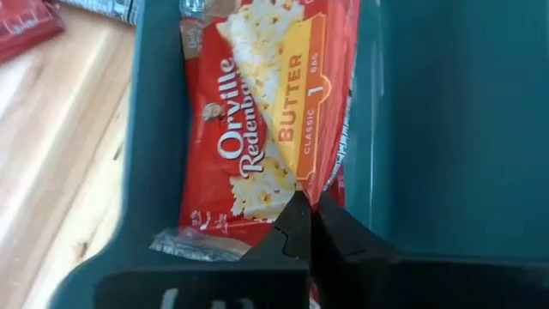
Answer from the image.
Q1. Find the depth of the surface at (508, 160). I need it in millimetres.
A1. 122 mm.

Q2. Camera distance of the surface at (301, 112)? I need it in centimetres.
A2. 11.2 cm.

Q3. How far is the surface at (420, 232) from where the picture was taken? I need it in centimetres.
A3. 17.4 cm.

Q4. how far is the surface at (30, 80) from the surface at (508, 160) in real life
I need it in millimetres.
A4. 308 mm.

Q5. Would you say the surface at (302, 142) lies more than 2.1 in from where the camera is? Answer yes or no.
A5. Yes.

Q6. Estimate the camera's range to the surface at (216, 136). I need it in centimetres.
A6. 14.9 cm.

